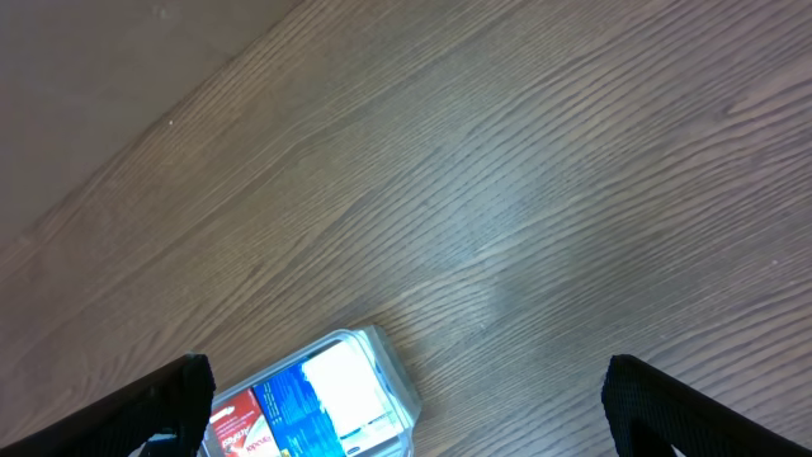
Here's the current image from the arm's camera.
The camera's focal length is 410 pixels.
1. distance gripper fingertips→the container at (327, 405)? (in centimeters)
38.1
